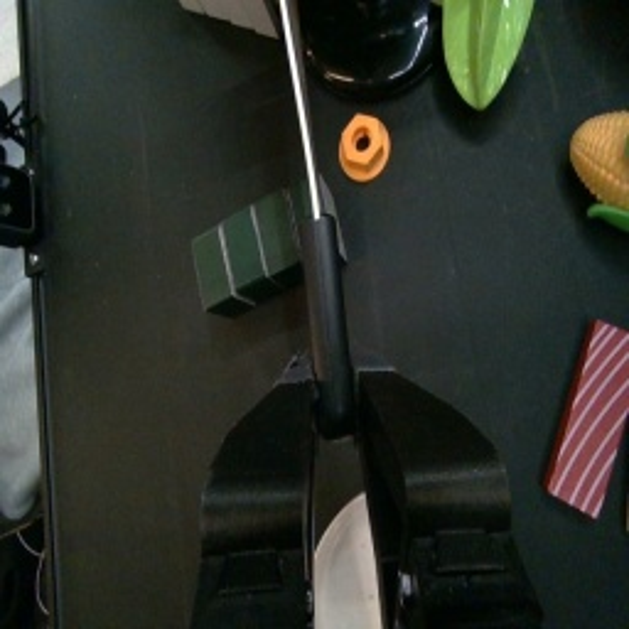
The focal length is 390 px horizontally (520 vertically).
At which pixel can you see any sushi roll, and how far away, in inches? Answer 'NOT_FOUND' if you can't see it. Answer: NOT_FOUND
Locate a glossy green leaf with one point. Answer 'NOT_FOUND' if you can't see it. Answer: (490, 45)
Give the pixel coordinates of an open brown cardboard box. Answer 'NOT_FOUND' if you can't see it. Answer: NOT_FOUND
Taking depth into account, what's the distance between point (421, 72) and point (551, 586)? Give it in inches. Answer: ~9.1 in
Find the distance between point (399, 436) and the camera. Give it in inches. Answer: ~3.3 in
